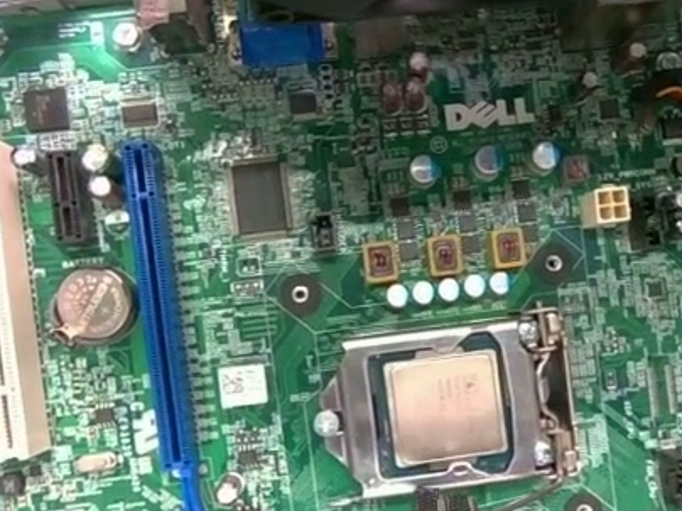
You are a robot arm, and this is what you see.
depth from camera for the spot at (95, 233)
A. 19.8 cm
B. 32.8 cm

A. 19.8 cm

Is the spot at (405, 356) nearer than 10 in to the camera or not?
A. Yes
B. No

A. Yes

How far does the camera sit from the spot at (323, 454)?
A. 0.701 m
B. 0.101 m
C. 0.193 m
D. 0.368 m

C. 0.193 m

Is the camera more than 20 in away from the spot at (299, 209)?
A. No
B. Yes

A. No

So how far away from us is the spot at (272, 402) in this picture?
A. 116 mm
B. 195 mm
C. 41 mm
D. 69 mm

B. 195 mm

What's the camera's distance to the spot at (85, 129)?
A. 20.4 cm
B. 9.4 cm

A. 20.4 cm

